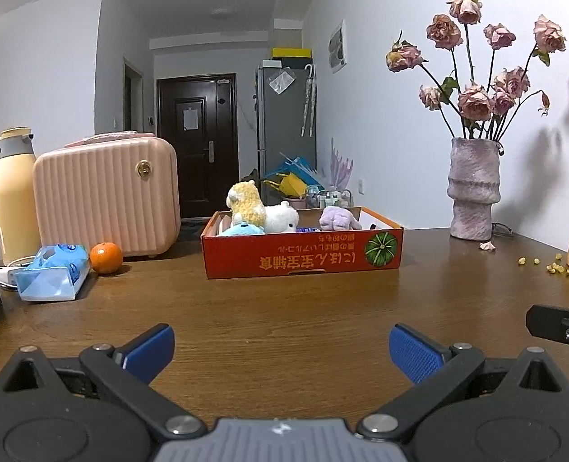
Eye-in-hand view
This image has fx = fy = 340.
> Need the farther of the wall at <420, 10> and the surface at <441, 31> from the camera.
the wall at <420, 10>
> Where along the depth axis is the surface at <48, 371>, counting from the camera (centimeters)?
6.8 cm
> What's the depth to the surface at <274, 115> (centimeters)?
307.1 cm
> Quick check: how far is the surface at <9, 370> from the wall at <420, 10> (centimeters)?
158.2 cm
> For this image, determine the depth of the surface at <9, 370>. Use centimeters.
6.5 cm
> Find the distance between the surface at <106, 65> and the camera. Use centimeters.
254.4 cm
> Is the separation between the surface at <182, 242> and the camera under 140 cm?
yep
